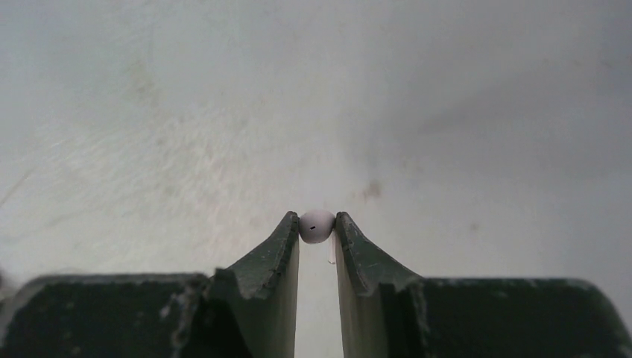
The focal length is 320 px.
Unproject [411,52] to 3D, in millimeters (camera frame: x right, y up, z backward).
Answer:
(49, 68, -171)

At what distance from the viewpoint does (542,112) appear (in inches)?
7.12

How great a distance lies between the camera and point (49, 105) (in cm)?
18.6

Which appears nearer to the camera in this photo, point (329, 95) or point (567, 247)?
point (329, 95)

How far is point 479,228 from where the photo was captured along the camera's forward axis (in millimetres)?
209

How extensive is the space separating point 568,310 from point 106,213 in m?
0.245

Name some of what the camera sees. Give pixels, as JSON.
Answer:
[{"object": "white earbud", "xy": [316, 224]}]

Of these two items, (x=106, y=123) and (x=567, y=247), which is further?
(x=567, y=247)

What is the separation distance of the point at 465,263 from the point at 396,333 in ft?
0.678

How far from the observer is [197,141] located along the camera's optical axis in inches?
7.55

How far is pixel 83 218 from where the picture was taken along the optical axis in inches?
8.40

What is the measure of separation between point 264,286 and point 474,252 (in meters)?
0.189

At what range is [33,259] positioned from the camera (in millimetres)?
227

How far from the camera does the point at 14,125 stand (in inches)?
7.53

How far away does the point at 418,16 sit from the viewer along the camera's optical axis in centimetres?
16.5

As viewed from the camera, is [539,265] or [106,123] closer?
[106,123]

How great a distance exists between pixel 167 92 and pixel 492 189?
0.203 meters

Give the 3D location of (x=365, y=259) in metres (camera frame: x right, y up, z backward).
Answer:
(0.013, -0.022, -0.088)
